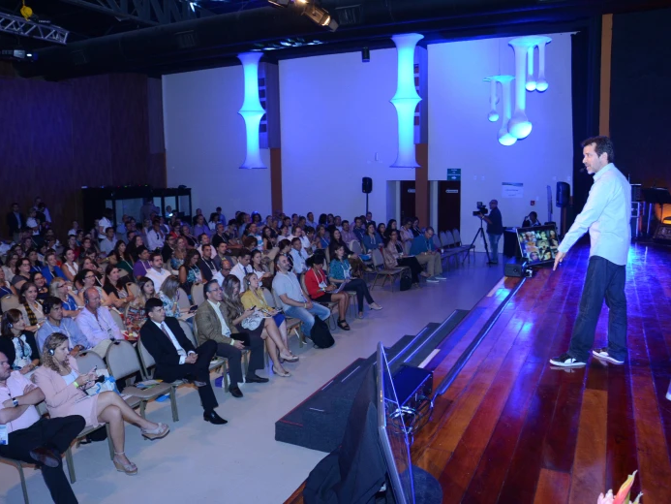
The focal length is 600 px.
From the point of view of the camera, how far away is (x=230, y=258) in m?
9.48

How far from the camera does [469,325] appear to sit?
6.15 metres

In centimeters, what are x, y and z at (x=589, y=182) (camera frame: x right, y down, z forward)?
(556, -152, 1321)

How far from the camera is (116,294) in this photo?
7.44 m

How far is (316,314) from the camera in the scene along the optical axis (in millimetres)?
7852

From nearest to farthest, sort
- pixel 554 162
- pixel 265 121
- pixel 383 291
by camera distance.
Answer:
pixel 383 291 < pixel 554 162 < pixel 265 121

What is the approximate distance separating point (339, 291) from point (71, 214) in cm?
1098

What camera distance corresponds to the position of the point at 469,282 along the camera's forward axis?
1169 cm

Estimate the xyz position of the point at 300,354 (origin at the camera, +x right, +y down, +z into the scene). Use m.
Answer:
(-0.44, 1.29, 7.52)

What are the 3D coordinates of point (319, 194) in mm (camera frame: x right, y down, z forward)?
(-485, -1690, 17509)

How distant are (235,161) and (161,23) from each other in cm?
715

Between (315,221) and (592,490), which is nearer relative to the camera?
(592,490)

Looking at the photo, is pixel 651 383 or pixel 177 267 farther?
pixel 177 267

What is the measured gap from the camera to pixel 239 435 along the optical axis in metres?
5.21

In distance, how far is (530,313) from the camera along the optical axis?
6047 mm

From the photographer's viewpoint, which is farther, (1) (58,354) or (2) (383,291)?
(2) (383,291)

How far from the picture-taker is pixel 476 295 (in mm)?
10469

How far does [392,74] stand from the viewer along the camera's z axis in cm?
1600

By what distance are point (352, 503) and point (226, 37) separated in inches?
365

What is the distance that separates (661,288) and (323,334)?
159 inches

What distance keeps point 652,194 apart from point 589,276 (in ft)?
28.7

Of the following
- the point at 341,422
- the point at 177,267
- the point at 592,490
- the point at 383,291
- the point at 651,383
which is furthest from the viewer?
the point at 383,291

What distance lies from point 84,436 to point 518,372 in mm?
3372
